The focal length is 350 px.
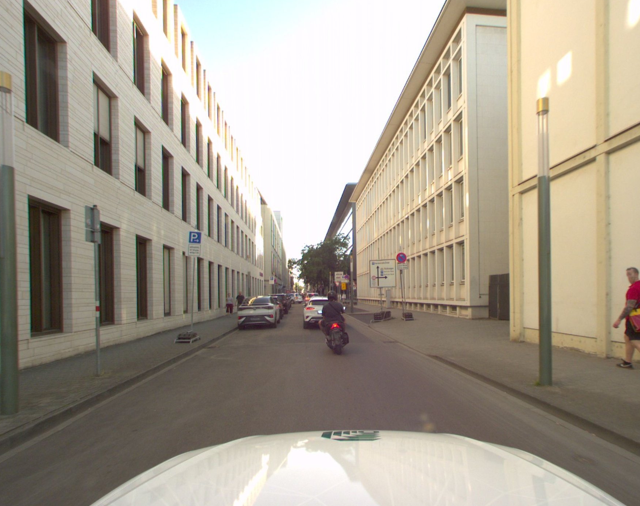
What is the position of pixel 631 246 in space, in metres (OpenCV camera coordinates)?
(5.87, -0.13, 6.28)

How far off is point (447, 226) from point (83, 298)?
17056mm

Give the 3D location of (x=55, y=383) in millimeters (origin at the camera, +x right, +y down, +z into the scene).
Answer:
(-4682, 2317, 6435)

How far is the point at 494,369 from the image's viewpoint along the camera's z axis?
6.33 m

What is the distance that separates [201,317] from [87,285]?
1088 centimetres

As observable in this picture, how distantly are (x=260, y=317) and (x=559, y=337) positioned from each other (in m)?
12.1

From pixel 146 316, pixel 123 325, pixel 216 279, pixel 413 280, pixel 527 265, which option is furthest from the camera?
pixel 413 280

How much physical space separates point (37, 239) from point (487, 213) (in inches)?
667

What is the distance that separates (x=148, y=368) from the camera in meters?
7.72

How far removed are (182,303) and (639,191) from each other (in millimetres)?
16983

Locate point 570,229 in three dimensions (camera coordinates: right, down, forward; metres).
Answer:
(5.77, -0.53, 7.81)

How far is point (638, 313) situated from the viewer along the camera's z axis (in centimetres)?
534

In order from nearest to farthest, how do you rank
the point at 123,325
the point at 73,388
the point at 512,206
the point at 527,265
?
the point at 73,388, the point at 527,265, the point at 512,206, the point at 123,325

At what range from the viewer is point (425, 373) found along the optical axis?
668 cm

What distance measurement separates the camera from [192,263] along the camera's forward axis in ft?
62.5

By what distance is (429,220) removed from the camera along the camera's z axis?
886 inches

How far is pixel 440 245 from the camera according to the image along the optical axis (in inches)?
800

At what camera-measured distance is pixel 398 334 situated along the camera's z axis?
13.3 metres

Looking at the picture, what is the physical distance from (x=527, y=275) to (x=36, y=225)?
12102 millimetres

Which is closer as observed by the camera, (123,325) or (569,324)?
(569,324)

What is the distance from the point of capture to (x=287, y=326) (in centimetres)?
1772

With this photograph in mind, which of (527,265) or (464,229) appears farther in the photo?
(464,229)

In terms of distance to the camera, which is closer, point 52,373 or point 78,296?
point 52,373
